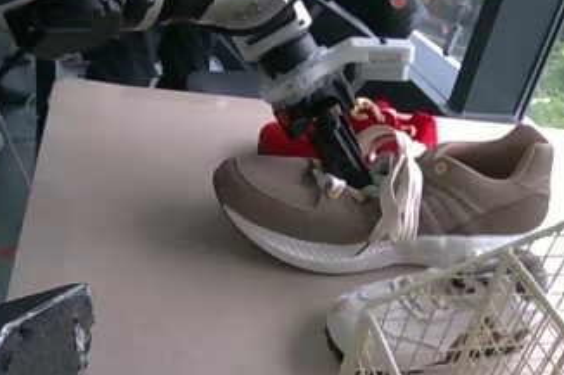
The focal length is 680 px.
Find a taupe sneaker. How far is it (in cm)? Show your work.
Pixel: (445, 204)
Edge pixels: (224, 210), (548, 186)
Size in pixels = √((548 − 224)² + (210 − 186)²) = 325 px
True size ≈ 24.1 cm
Distance = focal length × true size / size in pixels = 680 × 24.1 / 325 = 50.4 cm
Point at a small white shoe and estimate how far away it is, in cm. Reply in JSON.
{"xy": [433, 325], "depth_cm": 41.9}
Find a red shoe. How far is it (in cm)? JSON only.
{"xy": [367, 113], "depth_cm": 53.4}
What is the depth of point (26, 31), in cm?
37.8
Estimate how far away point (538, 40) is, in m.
1.180
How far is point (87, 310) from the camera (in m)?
0.101
